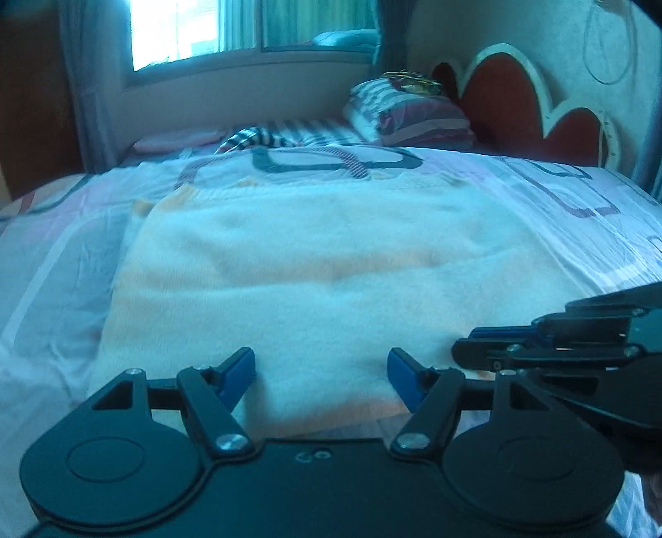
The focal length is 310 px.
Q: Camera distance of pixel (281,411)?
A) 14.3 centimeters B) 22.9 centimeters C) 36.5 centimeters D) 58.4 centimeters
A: A)
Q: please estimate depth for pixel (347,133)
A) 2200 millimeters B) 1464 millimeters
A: B)
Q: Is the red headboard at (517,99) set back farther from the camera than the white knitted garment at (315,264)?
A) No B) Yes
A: B)
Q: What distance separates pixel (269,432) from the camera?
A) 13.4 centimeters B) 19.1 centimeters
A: A)
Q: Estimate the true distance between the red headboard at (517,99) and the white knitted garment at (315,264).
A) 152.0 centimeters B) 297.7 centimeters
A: A)
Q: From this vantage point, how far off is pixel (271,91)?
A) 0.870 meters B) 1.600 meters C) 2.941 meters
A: B)
